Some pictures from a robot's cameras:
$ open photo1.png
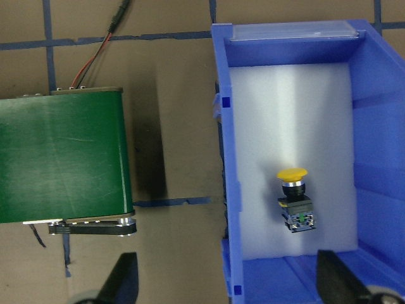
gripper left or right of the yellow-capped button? Left.
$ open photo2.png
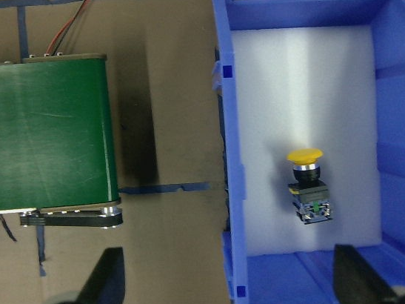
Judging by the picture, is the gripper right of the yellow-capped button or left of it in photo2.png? Left.
